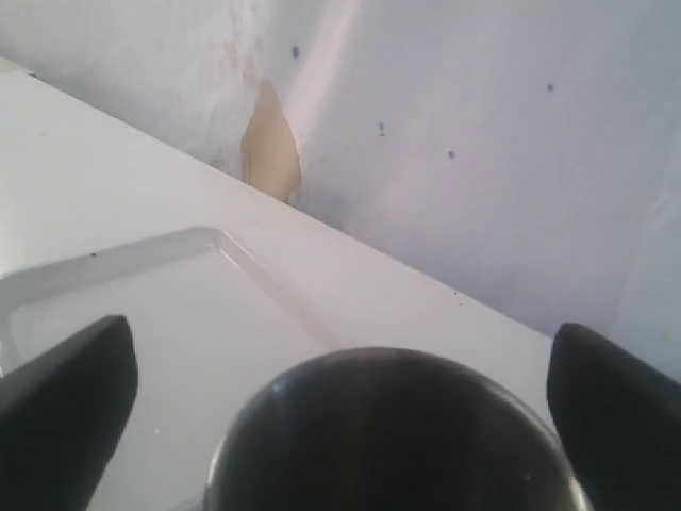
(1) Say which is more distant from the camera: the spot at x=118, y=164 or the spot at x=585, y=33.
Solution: The spot at x=118, y=164.
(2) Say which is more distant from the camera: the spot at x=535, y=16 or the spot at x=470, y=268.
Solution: The spot at x=470, y=268.
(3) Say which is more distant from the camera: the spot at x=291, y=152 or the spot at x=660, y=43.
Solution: The spot at x=291, y=152.
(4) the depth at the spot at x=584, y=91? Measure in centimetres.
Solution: 33.4 cm.
